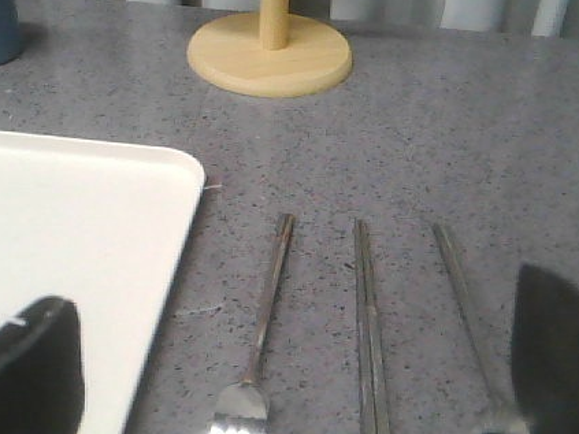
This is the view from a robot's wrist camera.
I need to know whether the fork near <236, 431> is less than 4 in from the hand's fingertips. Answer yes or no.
No.
